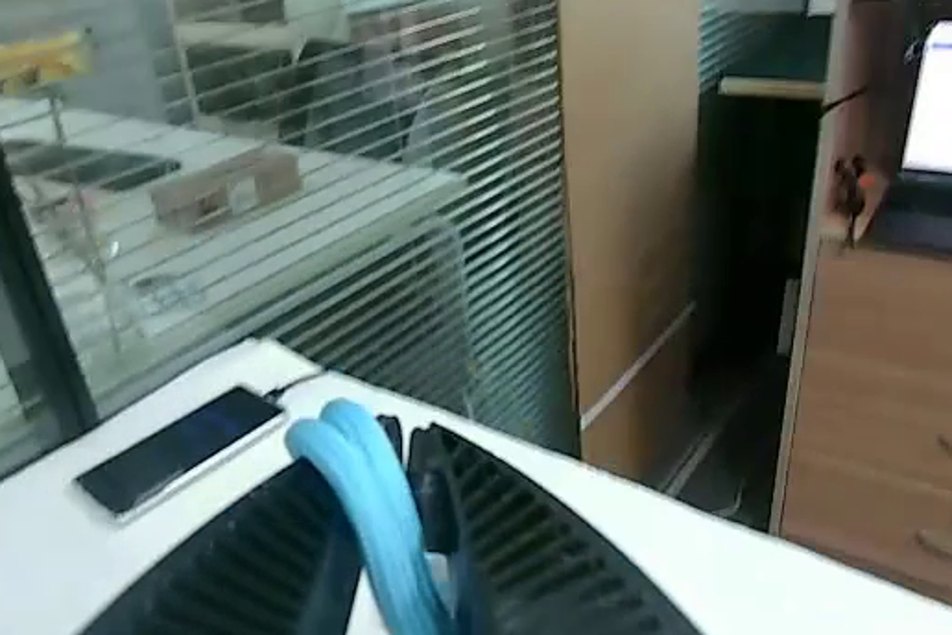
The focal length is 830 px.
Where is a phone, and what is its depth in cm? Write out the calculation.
Location: (185, 449)
Edges: (96, 502), (269, 402)
Span in the image = √((269 - 96)² + (502 - 402)²) = 200 px
Actual span ≈ 14.9 cm
Distance from the camera = focal length × actual span / span in the image = 830 × 14.9 / 200 = 61.8 cm
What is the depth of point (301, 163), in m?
0.870
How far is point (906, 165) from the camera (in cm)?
116.9
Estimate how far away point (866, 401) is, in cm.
119.5
